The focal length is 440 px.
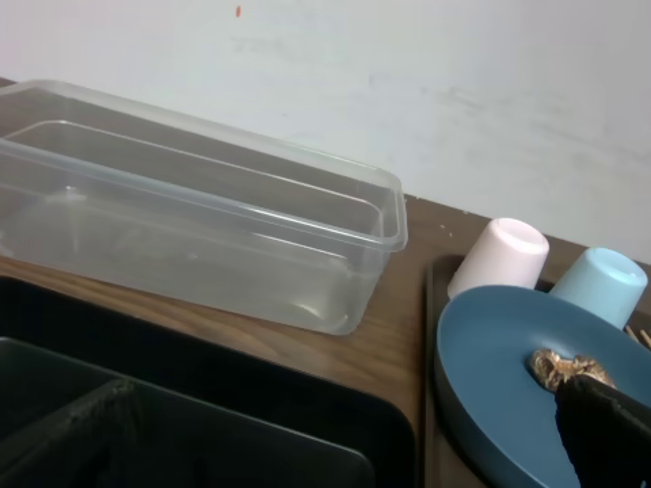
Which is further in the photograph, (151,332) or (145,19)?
(145,19)

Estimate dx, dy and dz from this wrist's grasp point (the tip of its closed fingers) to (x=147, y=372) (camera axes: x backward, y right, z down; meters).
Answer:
(-0.175, -0.111, 0.043)

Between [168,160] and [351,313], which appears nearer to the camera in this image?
[351,313]

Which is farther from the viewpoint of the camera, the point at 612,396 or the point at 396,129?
the point at 396,129

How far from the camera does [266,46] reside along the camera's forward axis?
1.799 feet

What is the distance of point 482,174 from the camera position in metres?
0.588

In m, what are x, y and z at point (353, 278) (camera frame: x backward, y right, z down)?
(-0.311, 0.020, 0.024)

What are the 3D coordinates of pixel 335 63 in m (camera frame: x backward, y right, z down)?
(-0.545, 0.013, -0.224)

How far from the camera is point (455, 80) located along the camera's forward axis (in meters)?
0.535

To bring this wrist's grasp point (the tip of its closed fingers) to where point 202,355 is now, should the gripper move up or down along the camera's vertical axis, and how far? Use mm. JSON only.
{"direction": "down", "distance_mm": 31}

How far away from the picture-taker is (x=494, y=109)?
1.789ft

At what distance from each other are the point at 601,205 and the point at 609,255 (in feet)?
0.782

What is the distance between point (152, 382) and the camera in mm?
273

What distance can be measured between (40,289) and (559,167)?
582 millimetres

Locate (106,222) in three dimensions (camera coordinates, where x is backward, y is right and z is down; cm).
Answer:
(-30.7, -14.8, -1.4)

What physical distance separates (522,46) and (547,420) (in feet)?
1.371

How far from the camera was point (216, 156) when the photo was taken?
1.333 ft

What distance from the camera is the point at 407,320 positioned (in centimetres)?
38.7

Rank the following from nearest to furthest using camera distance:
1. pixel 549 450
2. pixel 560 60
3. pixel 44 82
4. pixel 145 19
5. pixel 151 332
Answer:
pixel 151 332 < pixel 549 450 < pixel 44 82 < pixel 560 60 < pixel 145 19

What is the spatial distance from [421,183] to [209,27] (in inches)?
13.19

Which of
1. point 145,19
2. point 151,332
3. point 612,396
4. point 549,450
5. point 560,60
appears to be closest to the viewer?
point 612,396

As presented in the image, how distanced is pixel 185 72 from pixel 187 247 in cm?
35.9

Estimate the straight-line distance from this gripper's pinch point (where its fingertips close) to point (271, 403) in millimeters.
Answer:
183

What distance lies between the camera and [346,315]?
13.25 inches

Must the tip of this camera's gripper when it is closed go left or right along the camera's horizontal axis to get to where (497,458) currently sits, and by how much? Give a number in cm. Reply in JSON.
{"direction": "right", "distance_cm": 9.2}

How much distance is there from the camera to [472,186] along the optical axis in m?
0.598

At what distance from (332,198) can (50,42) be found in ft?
1.494
